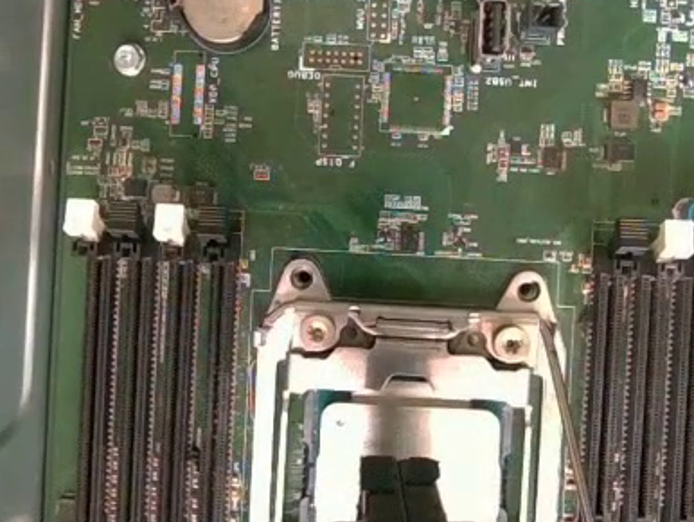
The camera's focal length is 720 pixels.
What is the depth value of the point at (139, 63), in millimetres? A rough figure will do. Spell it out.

one hundred seventy-five millimetres

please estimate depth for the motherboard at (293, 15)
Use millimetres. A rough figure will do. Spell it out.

one hundred seventy-five millimetres

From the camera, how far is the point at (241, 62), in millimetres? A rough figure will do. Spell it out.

one hundred seventy-six millimetres

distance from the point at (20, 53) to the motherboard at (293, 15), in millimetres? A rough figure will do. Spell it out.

sixty-five millimetres

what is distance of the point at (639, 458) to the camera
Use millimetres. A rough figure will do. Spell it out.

one hundred seventy-six millimetres

